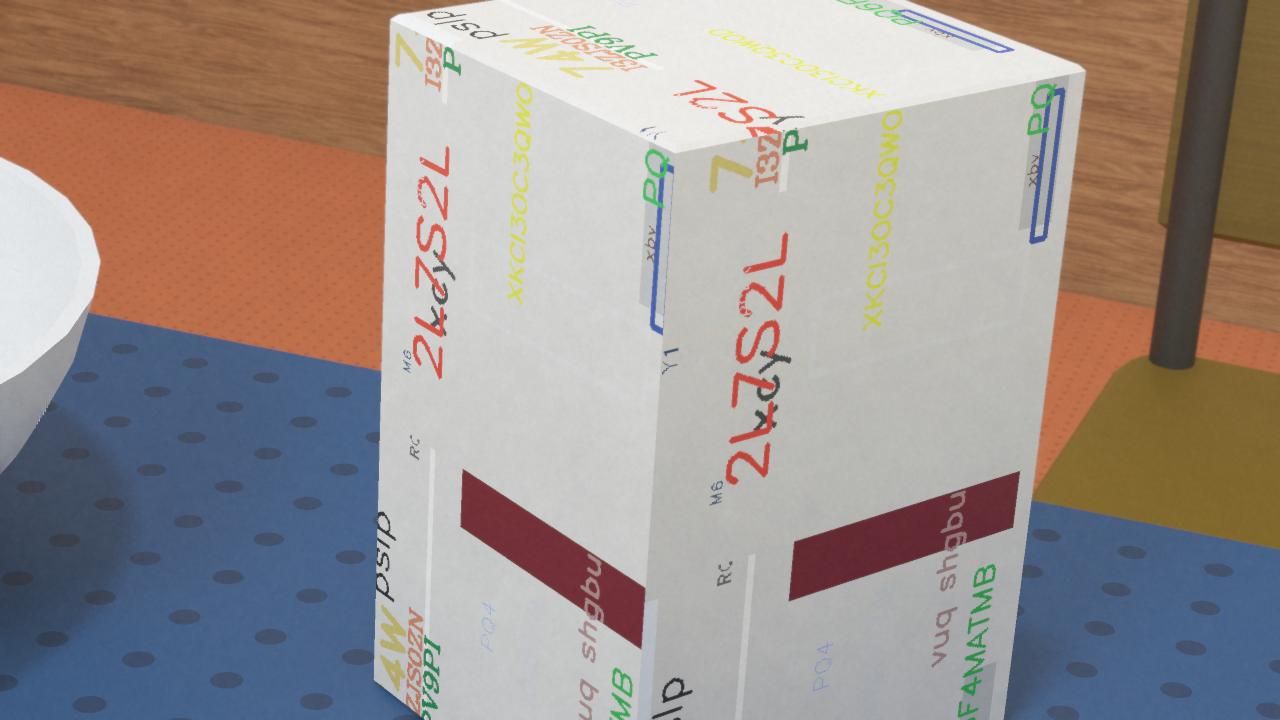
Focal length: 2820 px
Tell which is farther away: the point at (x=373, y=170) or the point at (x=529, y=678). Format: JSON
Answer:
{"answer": "point at (x=373, y=170)"}
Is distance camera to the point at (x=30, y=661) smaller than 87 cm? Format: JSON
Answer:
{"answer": true}
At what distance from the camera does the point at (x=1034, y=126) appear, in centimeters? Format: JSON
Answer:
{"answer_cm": 40}
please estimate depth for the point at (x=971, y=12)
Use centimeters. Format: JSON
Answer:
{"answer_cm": 301}
